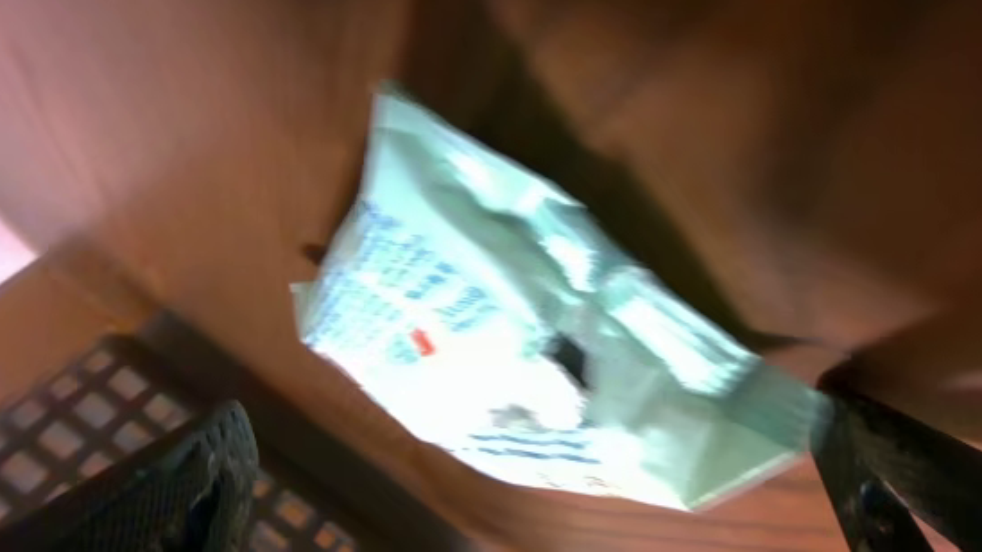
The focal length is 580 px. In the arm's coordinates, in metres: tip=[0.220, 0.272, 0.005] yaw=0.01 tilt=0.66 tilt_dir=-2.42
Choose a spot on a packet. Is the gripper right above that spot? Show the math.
Packet: at (502, 328)
Spot straight below the gripper: (542, 418)
Offset right in the picture ≈ -0.009 m
Offset up in the picture ≈ 0.016 m
Picture right, in the arm's axes = (cos(yaw), sin(yaw)) = (cos(0.01), sin(0.01)) = (1.000, 0.010)
Picture up, in the arm's axes = (-sin(yaw), cos(yaw)) = (-0.010, 1.000)
Move = offset right × picture right + offset up × picture up = -0.009 × (1.000, 0.010) + 0.016 × (-0.010, 1.000) = (-0.009, 0.016) m
New position = tip + move = (0.220, 0.272) + (-0.009, 0.016) = (0.211, 0.288) m
Length of the move = √((-0.009)² + 0.016²) = 0.018 m
Lined up (within 0.02 m)? 0.018 < 0.02, so yes
